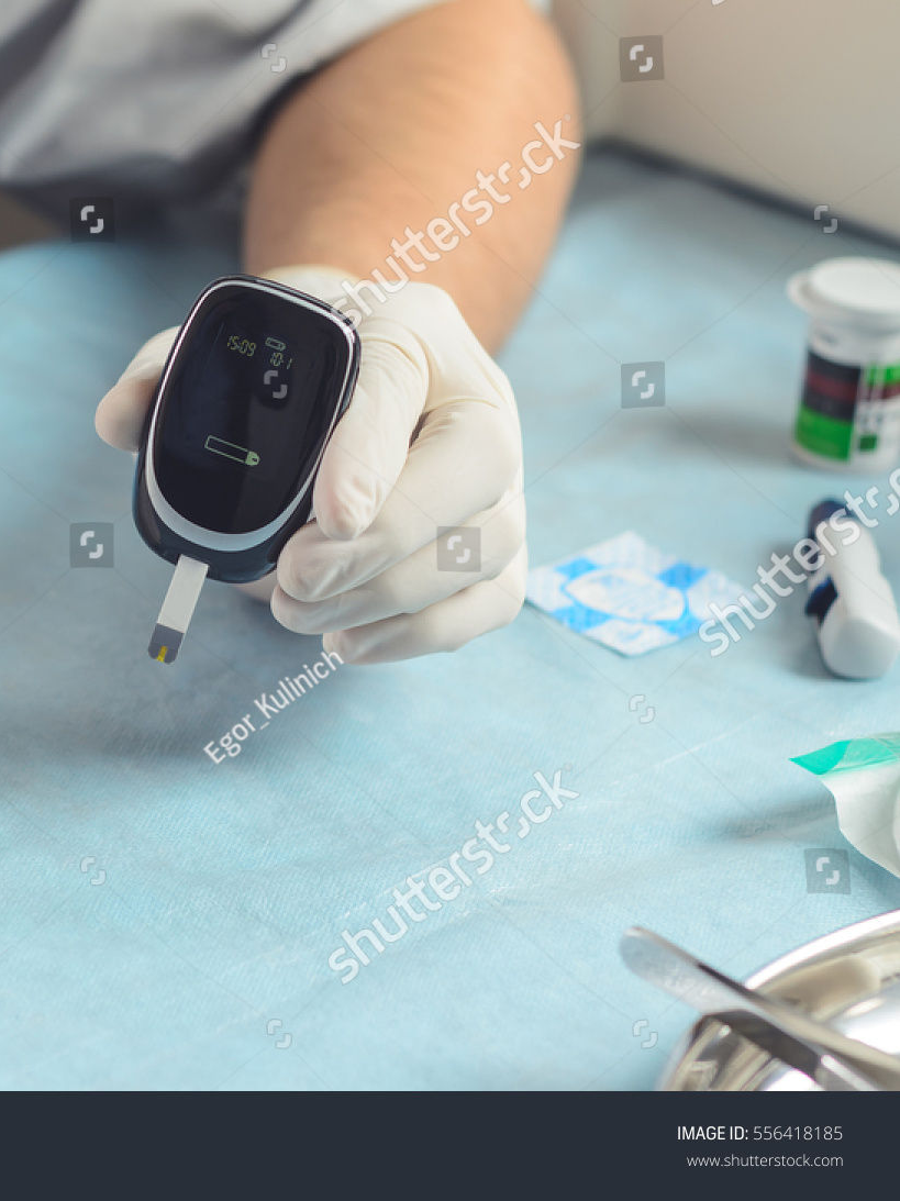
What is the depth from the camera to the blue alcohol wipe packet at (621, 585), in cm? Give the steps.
Edges: (526, 596), (741, 588)
True size across the line of sight: about 5.1 cm
Apparent size = sqrt((741 - 526)^2 + (596 - 588)^2) = 215 px
Focal length: about 3890 px
Distance = focal length * true size / apparent size = 3890 * 5.1 / 215 = 92.3 cm
